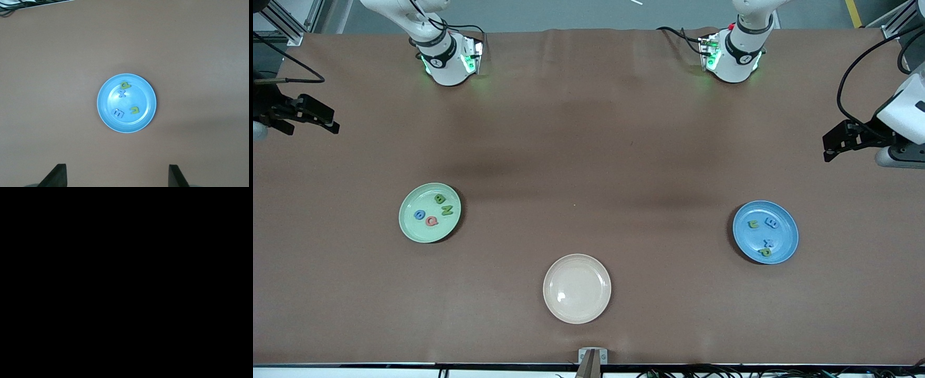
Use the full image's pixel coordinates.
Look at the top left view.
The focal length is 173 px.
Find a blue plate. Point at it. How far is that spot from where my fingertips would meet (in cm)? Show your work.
Where the fingertips would meet: at (117, 174), depth: about 16.4 cm
Blue plate: at (141, 121), depth: about 59.5 cm
Ahead = object depth - fingertip depth = 59.5 - 16.4 = 43.1 cm
Right of the fingertips: about 5.5 cm
Down from the fingertips: about -1.9 cm
Straight-line distance = sqrt(ahead^2 + right^2 + down^2) = sqrt(43.1^2 + 5.5^2 + (-1.9)^2) = 43.5 cm
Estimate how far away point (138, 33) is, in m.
0.582
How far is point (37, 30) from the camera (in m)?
0.611
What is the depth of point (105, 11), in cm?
58.5
